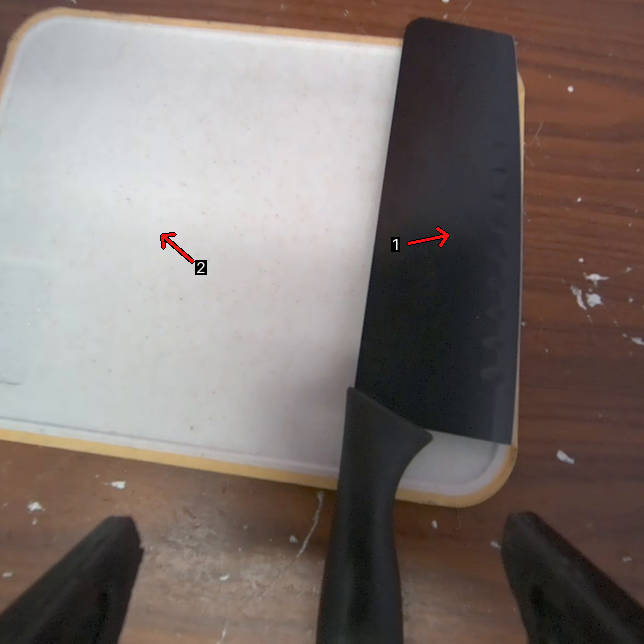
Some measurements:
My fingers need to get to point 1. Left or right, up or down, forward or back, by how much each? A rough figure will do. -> right: 7 centimeters, then up: 4 centimeters, then forward: 11 centimeters
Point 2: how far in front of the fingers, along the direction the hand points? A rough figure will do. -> approx. 12 centimeters
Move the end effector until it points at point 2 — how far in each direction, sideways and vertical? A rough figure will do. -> left: 7 centimeters, then up: 4 centimeters
